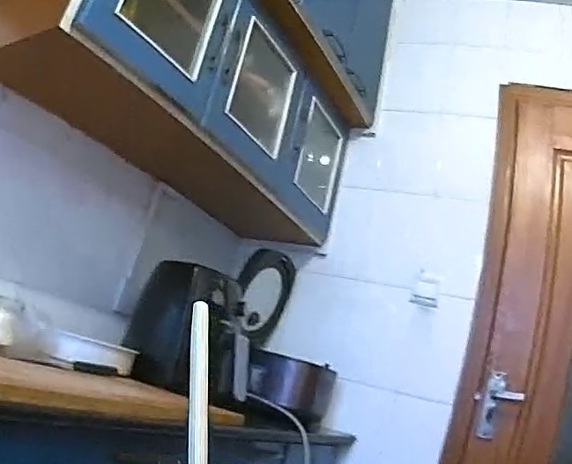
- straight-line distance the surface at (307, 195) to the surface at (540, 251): 68 cm
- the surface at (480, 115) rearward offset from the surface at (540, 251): 23 cm
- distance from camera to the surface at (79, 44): 81 cm
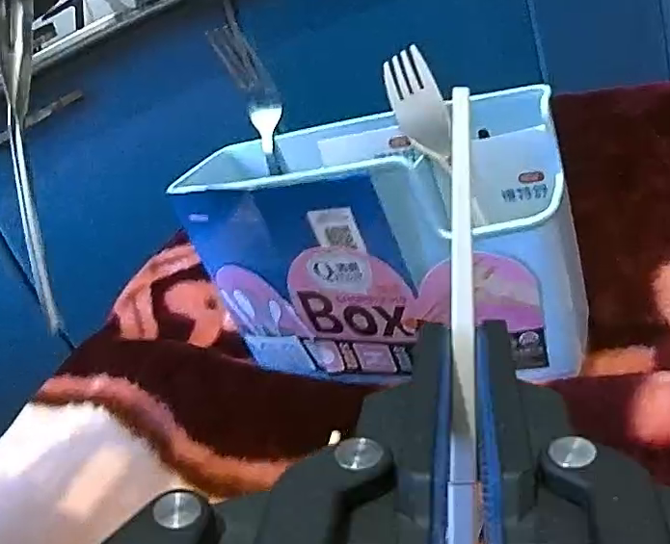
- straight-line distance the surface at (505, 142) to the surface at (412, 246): 7 cm
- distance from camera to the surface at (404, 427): 9 cm
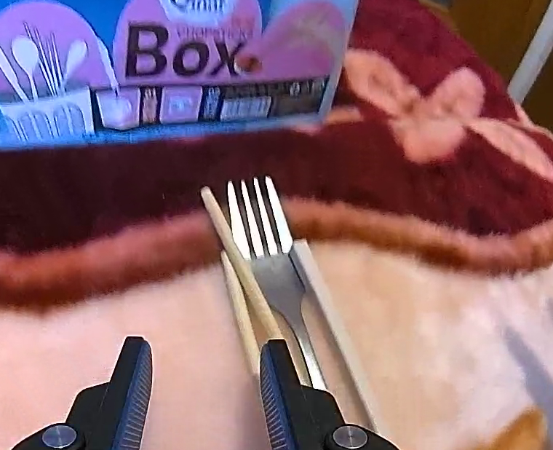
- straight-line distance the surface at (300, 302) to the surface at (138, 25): 12 cm
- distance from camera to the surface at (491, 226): 22 cm
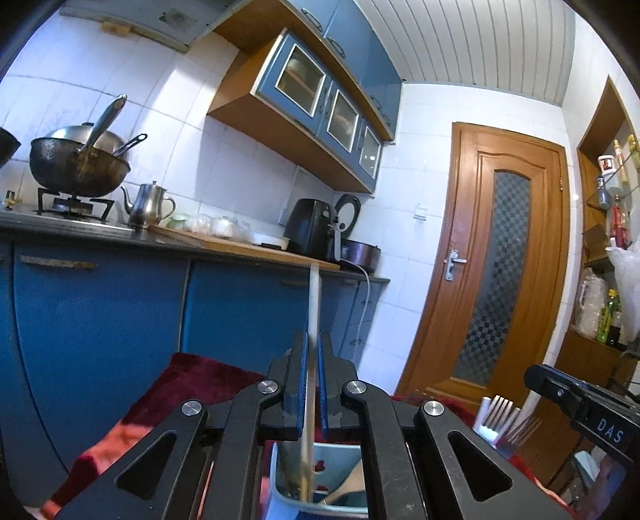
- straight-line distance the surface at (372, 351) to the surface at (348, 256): 64 cm
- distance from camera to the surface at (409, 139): 143 cm
